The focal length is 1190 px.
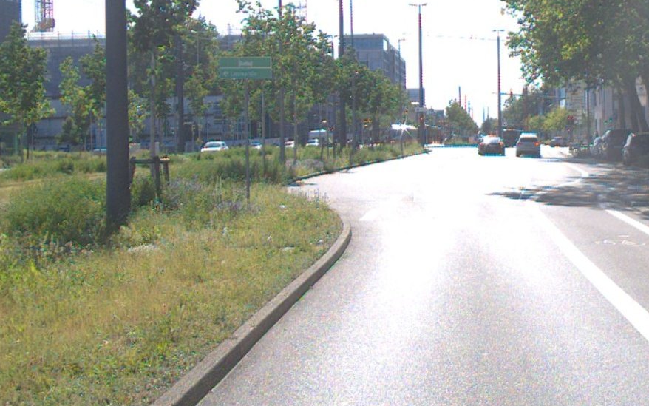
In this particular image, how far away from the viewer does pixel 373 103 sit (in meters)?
78.2

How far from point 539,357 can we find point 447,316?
2111 mm

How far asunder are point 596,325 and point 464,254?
6.42 meters

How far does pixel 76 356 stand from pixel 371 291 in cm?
478

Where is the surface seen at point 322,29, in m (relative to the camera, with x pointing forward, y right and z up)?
(57.60, -0.08, 7.93)

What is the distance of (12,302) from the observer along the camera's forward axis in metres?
10.6

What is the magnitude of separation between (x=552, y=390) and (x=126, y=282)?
503cm

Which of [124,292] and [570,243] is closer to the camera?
[124,292]

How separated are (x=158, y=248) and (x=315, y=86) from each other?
4228cm

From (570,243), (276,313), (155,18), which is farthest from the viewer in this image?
(155,18)

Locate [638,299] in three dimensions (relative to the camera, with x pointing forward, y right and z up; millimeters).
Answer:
(11429, 3052, -903)

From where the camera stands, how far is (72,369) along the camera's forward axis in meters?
7.81

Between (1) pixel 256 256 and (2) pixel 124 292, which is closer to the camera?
(2) pixel 124 292

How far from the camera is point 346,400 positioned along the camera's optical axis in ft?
23.7

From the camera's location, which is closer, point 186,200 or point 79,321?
point 79,321

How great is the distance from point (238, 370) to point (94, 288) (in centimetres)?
352

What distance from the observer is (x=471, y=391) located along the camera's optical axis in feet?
24.2

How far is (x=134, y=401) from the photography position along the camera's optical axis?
687 cm

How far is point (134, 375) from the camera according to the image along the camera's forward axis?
7613 mm

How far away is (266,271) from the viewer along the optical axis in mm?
13301

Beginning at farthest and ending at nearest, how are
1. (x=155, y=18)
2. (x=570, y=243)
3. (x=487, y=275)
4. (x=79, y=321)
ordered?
(x=155, y=18), (x=570, y=243), (x=487, y=275), (x=79, y=321)

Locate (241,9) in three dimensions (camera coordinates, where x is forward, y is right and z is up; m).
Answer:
(40.02, -2.74, 6.11)

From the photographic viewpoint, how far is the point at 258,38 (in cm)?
3959
